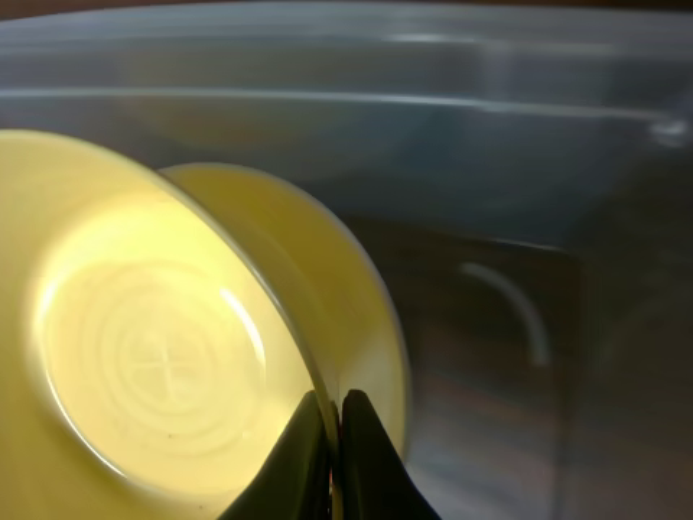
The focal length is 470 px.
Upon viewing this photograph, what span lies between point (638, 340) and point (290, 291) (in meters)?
0.10

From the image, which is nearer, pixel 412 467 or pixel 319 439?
pixel 319 439

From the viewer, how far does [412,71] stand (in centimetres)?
16.9

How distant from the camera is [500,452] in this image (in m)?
0.15

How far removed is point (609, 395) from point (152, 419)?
0.14 metres

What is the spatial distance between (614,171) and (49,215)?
166 millimetres

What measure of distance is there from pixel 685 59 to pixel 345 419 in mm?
153

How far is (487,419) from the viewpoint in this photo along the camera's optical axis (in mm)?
148

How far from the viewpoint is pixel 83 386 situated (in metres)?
0.14

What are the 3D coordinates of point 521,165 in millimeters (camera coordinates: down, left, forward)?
(-31, -57, 155)

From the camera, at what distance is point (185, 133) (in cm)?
19.1

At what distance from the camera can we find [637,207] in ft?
0.48

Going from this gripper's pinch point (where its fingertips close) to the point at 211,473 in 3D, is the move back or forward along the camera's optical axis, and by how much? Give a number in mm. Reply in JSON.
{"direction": "forward", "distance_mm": 39}

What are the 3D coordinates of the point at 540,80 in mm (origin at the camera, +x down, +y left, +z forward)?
(-60, -65, 157)

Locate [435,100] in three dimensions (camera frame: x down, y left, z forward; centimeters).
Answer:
(-5.6, -3.1, 16.6)

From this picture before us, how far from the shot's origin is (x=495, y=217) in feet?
0.51

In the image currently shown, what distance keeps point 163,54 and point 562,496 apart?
0.22 m

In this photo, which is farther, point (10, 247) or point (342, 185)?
point (342, 185)

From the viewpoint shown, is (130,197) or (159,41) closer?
(130,197)

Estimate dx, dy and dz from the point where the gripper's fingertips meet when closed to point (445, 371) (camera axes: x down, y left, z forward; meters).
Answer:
(0.002, -0.035, 0.058)

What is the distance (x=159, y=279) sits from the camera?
12.9 cm

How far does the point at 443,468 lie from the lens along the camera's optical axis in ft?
0.49

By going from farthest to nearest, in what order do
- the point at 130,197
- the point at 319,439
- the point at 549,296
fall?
the point at 549,296, the point at 130,197, the point at 319,439

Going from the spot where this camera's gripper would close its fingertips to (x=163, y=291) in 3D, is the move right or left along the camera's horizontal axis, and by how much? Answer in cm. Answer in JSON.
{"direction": "left", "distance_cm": 4.8}

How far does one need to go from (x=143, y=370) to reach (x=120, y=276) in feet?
0.09

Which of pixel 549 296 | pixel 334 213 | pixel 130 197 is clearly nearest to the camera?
pixel 130 197

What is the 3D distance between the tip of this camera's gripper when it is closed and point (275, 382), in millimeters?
37
